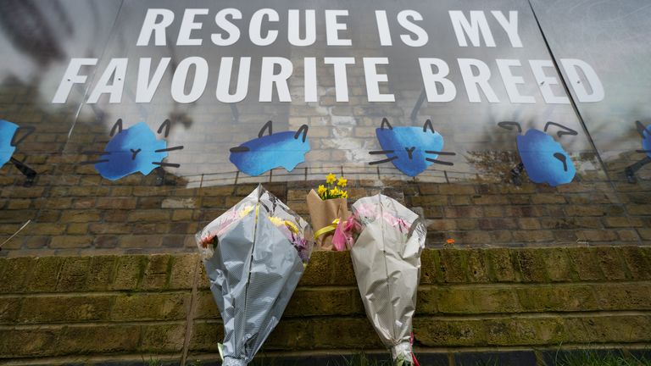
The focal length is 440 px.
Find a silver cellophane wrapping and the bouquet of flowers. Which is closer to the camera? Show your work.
Silver cellophane wrapping: at (388, 268), depth ~ 120.3 cm
Bouquet of flowers: at (328, 209), depth ~ 153.2 cm
Depths: 120.3 < 153.2
Closer: silver cellophane wrapping
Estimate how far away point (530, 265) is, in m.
1.390
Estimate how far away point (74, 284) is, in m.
1.327
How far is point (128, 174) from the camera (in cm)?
184.1
